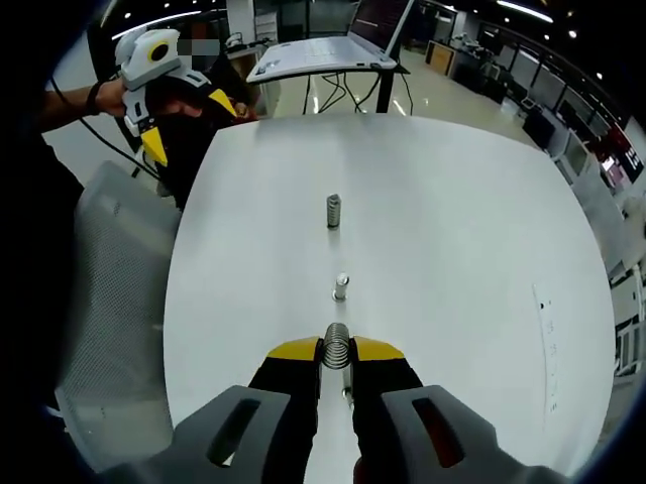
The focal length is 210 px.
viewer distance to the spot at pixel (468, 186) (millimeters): 327
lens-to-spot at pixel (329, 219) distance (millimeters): 261
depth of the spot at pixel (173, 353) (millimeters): 192
